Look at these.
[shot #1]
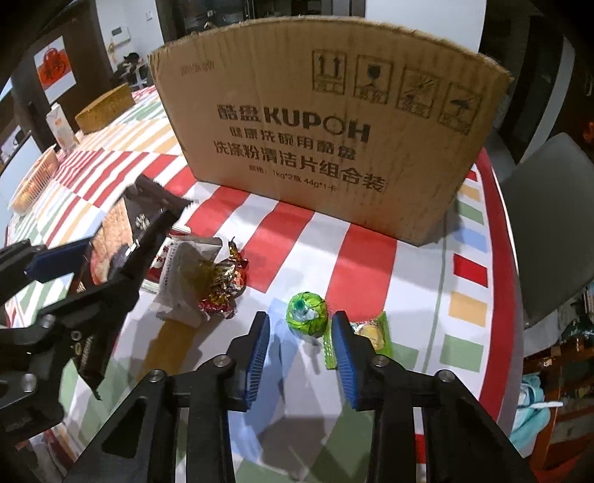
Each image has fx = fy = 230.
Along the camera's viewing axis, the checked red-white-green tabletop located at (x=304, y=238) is 17.7 centimetres out.
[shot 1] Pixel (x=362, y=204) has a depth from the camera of 15.6 centimetres.
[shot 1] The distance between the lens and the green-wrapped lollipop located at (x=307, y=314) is 12.6 centimetres.
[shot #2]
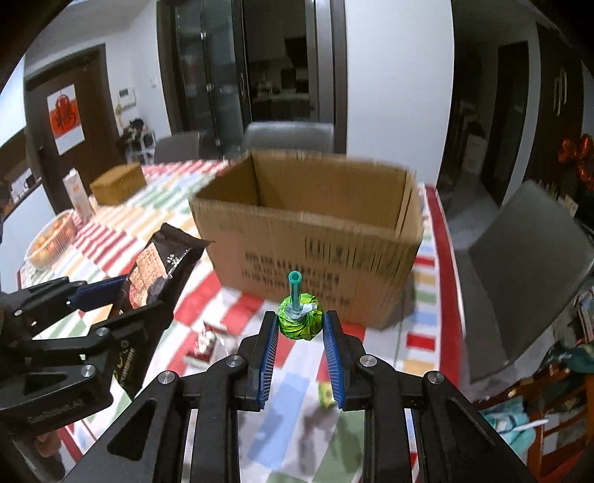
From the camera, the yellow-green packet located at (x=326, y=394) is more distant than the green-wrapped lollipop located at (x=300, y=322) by 9.4 centimetres.
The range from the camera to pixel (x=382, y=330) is 25.8 centimetres.
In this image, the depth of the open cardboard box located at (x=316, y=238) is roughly 18.5 centimetres.
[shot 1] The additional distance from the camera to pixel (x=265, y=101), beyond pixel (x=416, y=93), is 3.6 centimetres.
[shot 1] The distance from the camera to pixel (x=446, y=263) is 16.1 centimetres.
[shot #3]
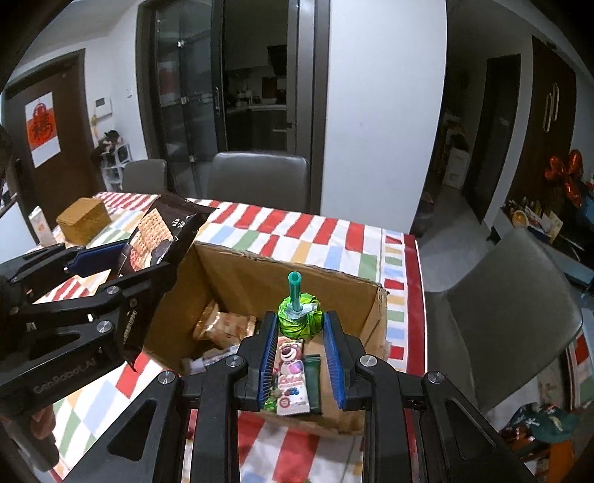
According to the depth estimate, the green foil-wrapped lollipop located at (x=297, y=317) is 10.5 centimetres from the camera.
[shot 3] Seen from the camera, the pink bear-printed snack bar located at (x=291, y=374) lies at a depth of 25.9 centimetres.
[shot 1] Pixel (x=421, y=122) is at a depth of 8.4 centimetres.
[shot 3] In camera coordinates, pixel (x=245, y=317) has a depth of 32.3 centimetres.
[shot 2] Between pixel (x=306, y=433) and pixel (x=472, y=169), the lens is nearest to pixel (x=306, y=433).
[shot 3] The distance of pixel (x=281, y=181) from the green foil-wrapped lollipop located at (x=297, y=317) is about 63.2 centimetres.
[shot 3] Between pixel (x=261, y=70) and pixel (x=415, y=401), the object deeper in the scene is pixel (x=261, y=70).
